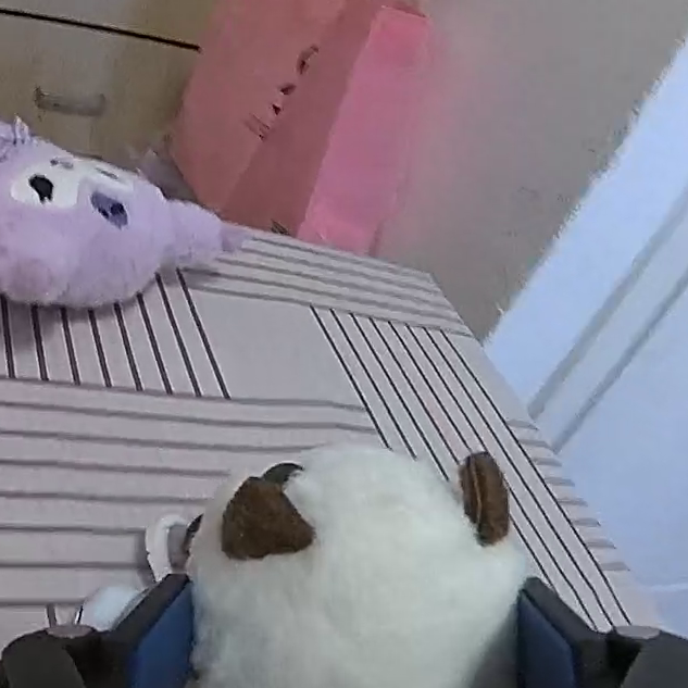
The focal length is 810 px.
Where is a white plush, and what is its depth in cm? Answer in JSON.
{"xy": [357, 664], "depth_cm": 12.4}
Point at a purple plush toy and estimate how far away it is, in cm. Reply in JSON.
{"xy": [42, 223], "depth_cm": 21.7}
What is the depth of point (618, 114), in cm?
50.8
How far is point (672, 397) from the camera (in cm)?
72.9
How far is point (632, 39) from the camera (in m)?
0.498
